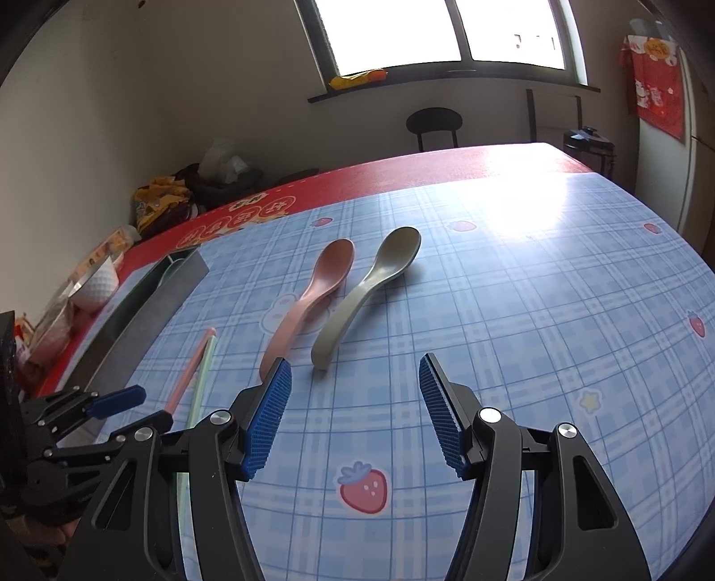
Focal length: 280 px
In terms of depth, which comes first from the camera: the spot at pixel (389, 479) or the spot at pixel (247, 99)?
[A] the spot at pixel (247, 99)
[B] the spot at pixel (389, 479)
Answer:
B
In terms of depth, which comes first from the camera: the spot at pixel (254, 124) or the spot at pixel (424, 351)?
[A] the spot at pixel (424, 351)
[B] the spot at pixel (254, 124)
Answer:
A
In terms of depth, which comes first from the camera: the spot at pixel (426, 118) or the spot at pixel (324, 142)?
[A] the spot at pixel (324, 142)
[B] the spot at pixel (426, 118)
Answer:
B
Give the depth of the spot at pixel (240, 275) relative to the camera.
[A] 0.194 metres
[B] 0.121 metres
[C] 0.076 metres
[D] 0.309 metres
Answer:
D
